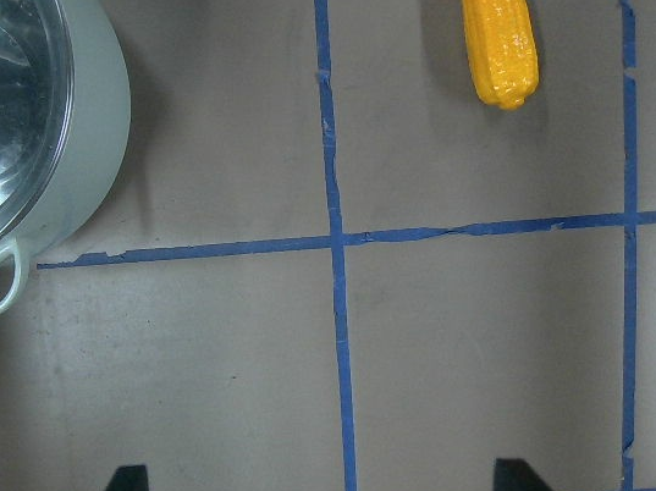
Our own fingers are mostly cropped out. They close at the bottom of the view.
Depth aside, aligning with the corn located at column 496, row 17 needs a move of 5.7 inches to the right and 8.5 inches up.
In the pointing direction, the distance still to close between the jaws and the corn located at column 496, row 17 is 10.2 inches.
